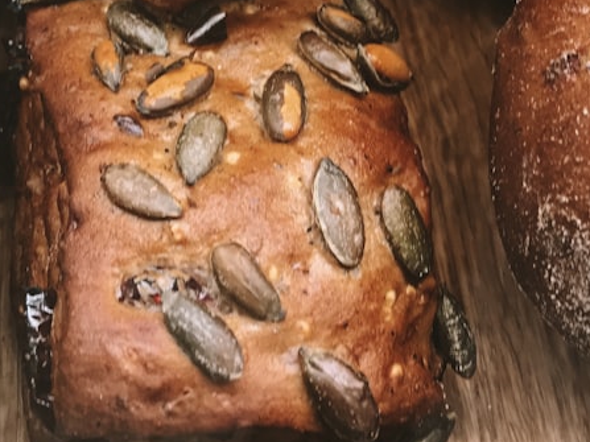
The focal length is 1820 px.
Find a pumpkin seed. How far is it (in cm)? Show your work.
Location: (339, 396)
Edges: (304, 347), (372, 440)
Size in pixels = sqrt((372 - 304)^2 + (440 - 347)^2) = 115 px
Real size ≈ 1.6 cm
Distance from the camera = focal length * real size / size in pixels = 1820 * 1.6 / 115 = 25.3 cm
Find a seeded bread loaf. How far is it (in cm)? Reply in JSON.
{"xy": [226, 234], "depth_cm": 25.9}
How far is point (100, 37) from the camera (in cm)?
27.8
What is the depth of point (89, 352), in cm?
25.3
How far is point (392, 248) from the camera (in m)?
0.267
